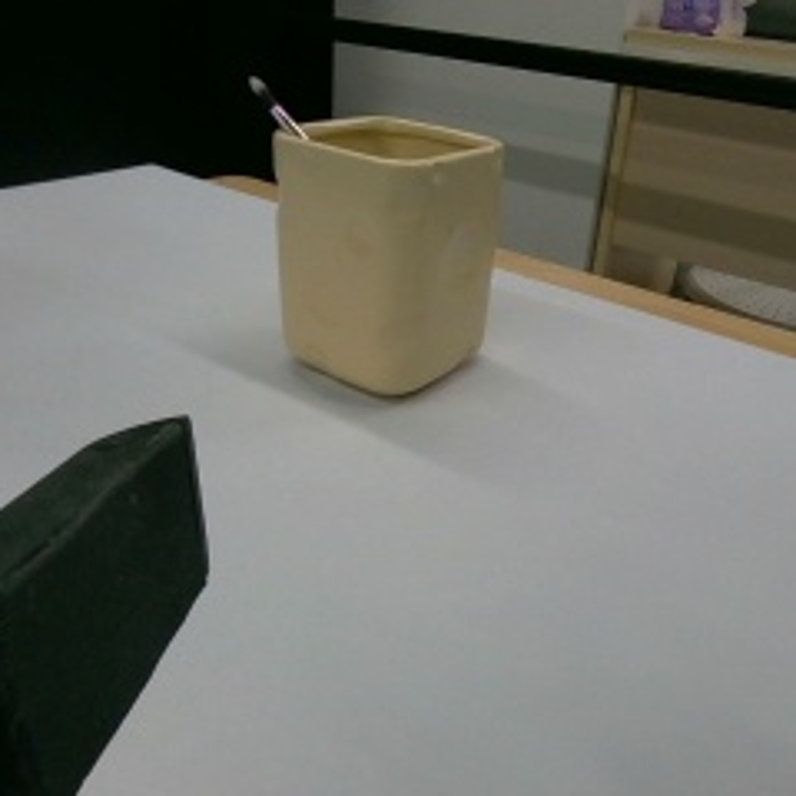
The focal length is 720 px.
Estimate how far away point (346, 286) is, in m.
0.308
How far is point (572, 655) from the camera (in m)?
0.215
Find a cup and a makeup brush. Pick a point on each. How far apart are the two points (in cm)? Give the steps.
Cup: pixel (393, 180), depth ≈ 27.8 cm
Makeup brush: pixel (283, 124), depth ≈ 29.9 cm
Offset in the image plane ≈ 5.7 cm
Depth offset = 29.9 - 27.8 = 2.1 cm
Distance = sqrt(offset in the image plane^2 + depth offset^2) = sqrt(5.7^2 + 2.1^2) = 6.1 cm
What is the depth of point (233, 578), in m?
0.230
